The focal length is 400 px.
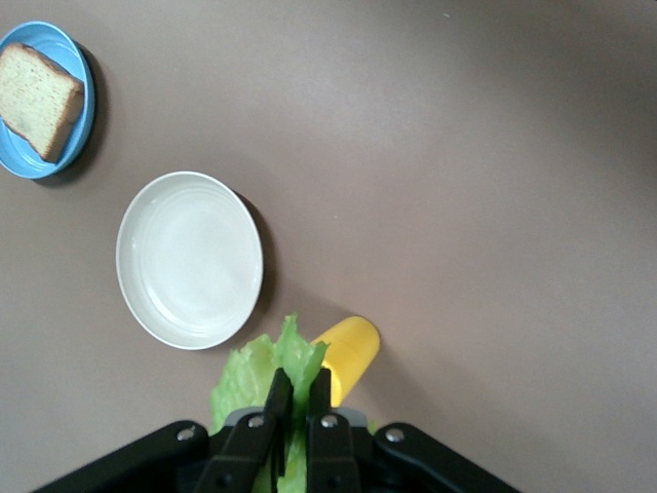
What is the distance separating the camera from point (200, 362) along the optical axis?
0.468 metres

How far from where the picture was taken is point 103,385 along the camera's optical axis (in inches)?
20.58

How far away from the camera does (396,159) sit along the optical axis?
381 mm

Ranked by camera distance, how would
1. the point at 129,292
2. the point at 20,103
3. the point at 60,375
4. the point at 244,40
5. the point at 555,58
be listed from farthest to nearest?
1. the point at 60,375
2. the point at 20,103
3. the point at 129,292
4. the point at 244,40
5. the point at 555,58

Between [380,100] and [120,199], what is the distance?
34.5 cm

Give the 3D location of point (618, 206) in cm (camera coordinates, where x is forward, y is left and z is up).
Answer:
(32.2, -23.5, 3.4)

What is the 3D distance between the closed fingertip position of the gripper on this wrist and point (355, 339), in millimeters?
179

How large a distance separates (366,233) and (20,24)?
572 millimetres

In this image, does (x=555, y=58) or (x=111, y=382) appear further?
(x=111, y=382)

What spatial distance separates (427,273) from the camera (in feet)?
1.232

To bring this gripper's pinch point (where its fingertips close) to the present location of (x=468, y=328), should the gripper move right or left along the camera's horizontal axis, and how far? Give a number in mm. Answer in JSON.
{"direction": "right", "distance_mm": 137}

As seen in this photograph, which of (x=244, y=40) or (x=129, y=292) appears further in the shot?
(x=129, y=292)

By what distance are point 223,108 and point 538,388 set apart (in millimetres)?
424

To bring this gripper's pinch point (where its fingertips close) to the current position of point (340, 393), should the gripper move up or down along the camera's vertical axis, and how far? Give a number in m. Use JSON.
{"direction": "down", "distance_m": 0.039}

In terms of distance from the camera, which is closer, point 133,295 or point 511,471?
point 511,471

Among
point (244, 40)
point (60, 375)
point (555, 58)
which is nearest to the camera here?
point (555, 58)

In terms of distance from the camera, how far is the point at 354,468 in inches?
3.55

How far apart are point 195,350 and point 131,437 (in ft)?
0.528

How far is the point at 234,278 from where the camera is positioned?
439 mm

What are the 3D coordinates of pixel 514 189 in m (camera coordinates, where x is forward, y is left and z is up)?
(0.347, -0.161, 0.052)

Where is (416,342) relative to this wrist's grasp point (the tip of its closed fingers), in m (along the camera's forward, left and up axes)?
(0.217, -0.093, -0.031)

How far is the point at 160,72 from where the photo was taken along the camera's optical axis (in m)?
0.471

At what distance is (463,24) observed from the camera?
1.170ft

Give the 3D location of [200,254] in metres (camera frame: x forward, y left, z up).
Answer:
(0.455, 0.149, -0.007)

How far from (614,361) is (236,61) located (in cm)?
46.6

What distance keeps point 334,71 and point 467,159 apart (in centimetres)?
16.0

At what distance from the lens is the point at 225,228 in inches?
17.36
